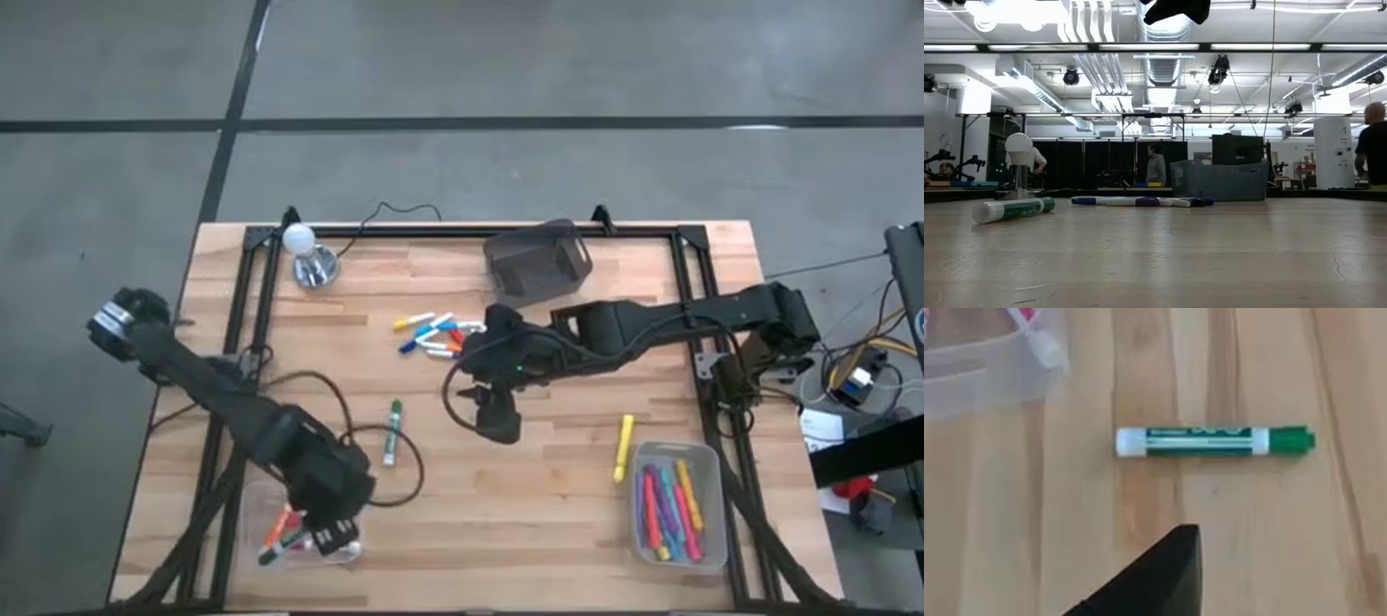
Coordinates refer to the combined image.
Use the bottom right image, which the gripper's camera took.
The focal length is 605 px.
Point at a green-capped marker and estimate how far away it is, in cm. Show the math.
Position in the image: (1214, 441)
Edges: (1115, 440), (1316, 440)
Apparent size = 1316 − 1115 = 201 px
True size ≈ 12.3 cm
Distance from the camera = focal length × true size / apparent size = 605 × 12.3 / 201 = 37.0 cm
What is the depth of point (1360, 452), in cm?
37.9
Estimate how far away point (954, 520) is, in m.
0.36
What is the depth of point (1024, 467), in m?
0.38
